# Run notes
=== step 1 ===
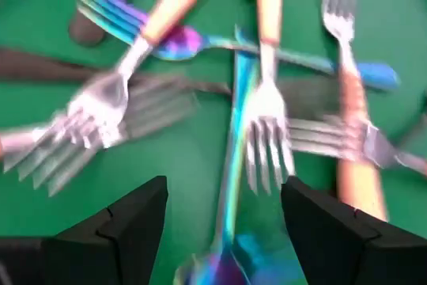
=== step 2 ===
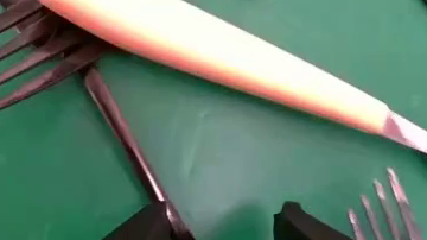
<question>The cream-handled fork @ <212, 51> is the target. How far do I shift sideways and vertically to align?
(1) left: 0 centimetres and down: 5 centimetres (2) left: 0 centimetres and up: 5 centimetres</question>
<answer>(2) left: 0 centimetres and up: 5 centimetres</answer>
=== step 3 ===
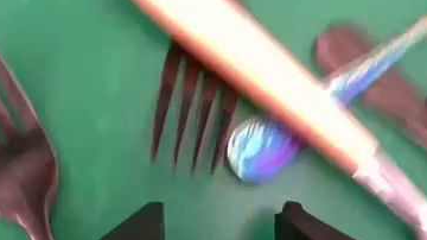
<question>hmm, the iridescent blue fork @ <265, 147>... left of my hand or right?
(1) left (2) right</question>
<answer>(2) right</answer>
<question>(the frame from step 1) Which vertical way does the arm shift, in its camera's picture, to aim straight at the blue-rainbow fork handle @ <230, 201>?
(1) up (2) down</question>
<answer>(2) down</answer>
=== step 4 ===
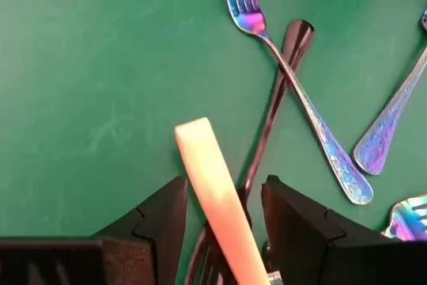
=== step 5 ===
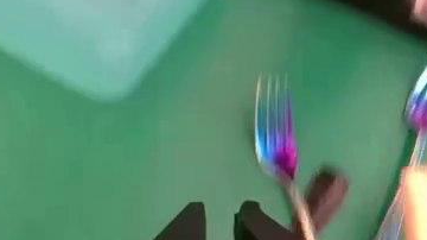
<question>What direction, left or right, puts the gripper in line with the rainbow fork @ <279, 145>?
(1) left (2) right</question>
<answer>(2) right</answer>
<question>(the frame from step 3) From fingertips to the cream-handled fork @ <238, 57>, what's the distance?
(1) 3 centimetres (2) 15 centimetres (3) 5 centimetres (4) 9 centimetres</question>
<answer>(3) 5 centimetres</answer>
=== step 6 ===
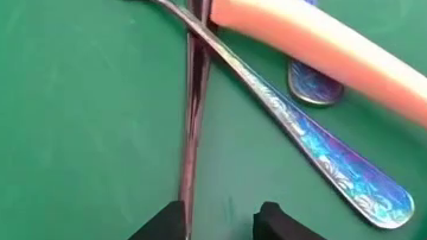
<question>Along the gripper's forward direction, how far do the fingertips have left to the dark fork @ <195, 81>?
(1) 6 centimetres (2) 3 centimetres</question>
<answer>(2) 3 centimetres</answer>
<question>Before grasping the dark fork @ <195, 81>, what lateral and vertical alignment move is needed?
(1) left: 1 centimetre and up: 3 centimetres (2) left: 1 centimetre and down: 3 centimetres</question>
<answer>(1) left: 1 centimetre and up: 3 centimetres</answer>
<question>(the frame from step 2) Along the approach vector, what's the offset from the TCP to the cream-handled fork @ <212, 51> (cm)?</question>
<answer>1 centimetre</answer>
